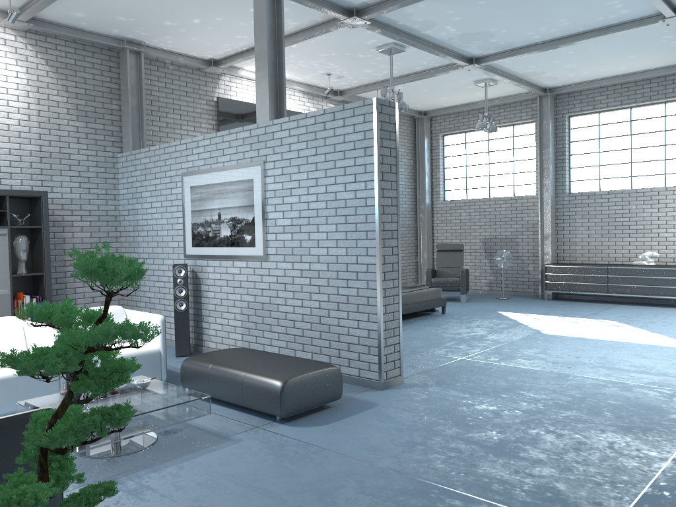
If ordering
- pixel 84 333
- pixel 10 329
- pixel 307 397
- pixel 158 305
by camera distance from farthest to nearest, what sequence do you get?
pixel 158 305 > pixel 10 329 > pixel 307 397 > pixel 84 333

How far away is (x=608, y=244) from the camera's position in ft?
35.1

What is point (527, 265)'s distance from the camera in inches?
463

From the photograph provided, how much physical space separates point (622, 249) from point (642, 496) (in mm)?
8485

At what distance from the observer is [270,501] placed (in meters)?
3.00

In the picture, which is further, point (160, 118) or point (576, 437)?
point (160, 118)

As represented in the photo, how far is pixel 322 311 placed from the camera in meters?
5.48

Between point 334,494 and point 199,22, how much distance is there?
6.11 m

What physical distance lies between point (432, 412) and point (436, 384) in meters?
0.82

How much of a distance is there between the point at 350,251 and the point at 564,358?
2.67 meters

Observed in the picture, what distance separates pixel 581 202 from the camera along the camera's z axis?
1098 centimetres

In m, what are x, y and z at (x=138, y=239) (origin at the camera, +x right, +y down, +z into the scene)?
(-2.63, -0.18, 7.70)

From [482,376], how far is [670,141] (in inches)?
281

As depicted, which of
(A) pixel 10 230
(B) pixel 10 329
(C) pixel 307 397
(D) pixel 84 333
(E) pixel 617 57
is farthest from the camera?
(E) pixel 617 57

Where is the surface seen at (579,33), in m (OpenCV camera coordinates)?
(3.27, -2.98, 7.93)

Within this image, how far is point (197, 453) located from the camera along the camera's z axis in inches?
145

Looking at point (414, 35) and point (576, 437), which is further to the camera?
point (414, 35)

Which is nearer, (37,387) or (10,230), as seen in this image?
(37,387)

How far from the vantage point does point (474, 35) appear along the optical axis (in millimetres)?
7952

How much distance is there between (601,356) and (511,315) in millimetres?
3055

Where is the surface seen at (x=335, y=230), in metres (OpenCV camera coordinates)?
(-0.02, -0.21, 5.33)

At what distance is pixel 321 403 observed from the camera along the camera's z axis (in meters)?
4.43

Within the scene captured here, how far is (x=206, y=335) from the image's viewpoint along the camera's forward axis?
6.75m
